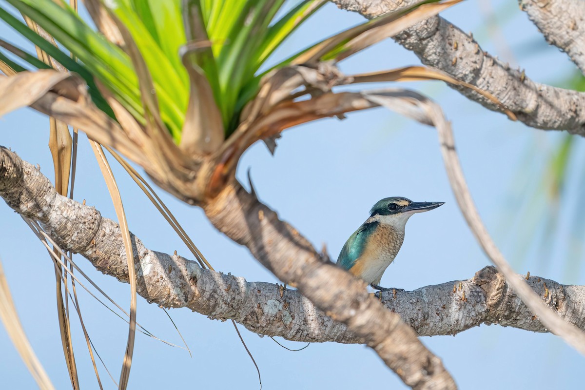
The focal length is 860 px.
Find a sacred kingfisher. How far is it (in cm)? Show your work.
Position in the image: (380, 238)
Edge pixels: (353, 273), (409, 200)
Apparent span = sqrt((409 - 353)^2 + (273 - 200)^2) = 92 px
True span: about 10.0 cm
Depth = focal length * true span / apparent span = 860 * 10.0 / 92 = 93.5 cm
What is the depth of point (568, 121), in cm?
77.9
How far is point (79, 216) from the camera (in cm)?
62.8
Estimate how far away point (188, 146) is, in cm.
50.2
